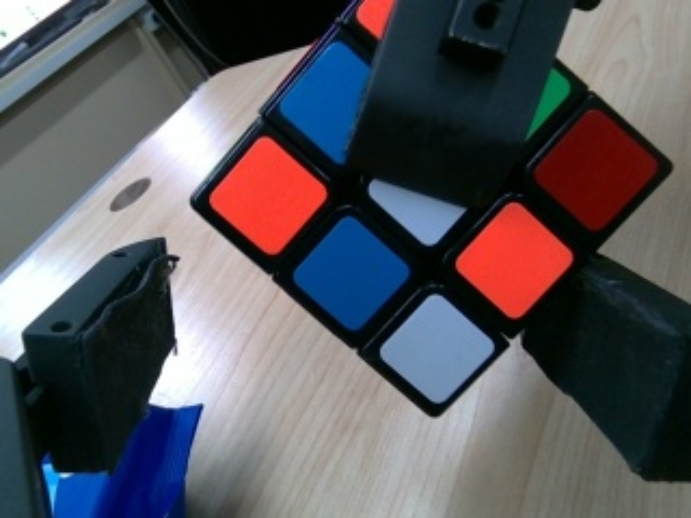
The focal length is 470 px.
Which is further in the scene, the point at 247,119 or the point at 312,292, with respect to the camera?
the point at 247,119

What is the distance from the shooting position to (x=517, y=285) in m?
0.077

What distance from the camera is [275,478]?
17.5 cm

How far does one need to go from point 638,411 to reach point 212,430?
16.8cm

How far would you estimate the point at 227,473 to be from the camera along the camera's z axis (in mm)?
184

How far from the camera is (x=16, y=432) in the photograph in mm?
57

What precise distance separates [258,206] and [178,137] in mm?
479

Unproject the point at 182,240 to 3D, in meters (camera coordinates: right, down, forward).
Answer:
(-0.120, -0.014, 0.334)

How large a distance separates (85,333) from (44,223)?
161.7cm

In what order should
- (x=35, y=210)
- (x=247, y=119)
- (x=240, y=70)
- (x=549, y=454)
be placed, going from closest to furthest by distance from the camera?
(x=549, y=454) < (x=247, y=119) < (x=240, y=70) < (x=35, y=210)

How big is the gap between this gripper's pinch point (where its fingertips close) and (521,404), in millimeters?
90

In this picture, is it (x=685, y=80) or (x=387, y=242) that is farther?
(x=685, y=80)

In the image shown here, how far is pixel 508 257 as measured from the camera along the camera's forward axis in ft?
0.249

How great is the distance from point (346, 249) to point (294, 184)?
0.013 m

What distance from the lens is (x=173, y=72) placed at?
174.9 cm

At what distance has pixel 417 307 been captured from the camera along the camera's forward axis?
3.02 inches

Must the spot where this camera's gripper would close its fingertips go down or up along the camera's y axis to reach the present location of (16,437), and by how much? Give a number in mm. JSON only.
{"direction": "down", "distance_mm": 21}

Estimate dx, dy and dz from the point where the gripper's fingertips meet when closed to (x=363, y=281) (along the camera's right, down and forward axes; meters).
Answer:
(0.004, 0.002, -0.037)

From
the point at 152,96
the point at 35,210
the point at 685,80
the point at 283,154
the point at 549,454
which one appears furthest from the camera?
the point at 152,96

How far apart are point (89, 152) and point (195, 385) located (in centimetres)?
157.2

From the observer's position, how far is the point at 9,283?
41.1 centimetres

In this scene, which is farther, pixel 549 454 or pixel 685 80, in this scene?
pixel 685 80

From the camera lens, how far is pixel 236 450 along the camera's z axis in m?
0.190

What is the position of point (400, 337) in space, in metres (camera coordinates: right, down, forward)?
(0.009, 0.013, 0.078)

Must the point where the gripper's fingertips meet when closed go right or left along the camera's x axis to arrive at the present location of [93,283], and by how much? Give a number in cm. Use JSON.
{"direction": "left", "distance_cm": 4.8}

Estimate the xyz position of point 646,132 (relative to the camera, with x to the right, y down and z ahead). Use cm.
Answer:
(13.7, -5.8, 22.7)

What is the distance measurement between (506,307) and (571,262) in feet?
0.040
